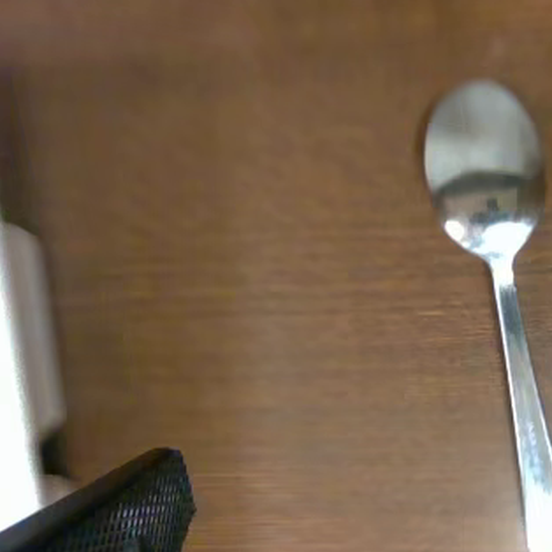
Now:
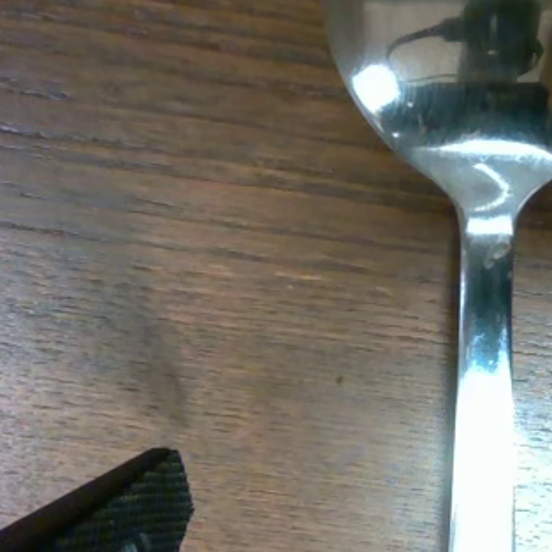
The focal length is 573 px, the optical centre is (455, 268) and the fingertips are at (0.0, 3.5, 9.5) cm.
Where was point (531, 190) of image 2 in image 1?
[515, 252]
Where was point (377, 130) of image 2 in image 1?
[459, 245]
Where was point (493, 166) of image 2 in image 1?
[496, 243]
